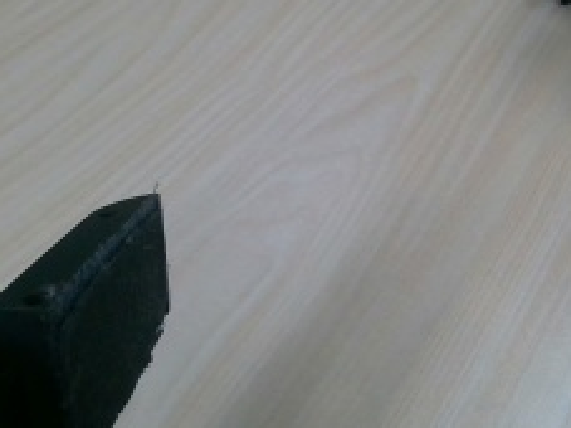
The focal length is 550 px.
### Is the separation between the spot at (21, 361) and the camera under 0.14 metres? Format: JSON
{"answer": true}

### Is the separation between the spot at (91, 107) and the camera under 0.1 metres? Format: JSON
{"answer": false}

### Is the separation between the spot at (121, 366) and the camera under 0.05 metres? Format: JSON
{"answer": false}

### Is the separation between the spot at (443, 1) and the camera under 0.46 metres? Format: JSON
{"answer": true}

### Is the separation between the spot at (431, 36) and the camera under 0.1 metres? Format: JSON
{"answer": false}

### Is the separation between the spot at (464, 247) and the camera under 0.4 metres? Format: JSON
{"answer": true}

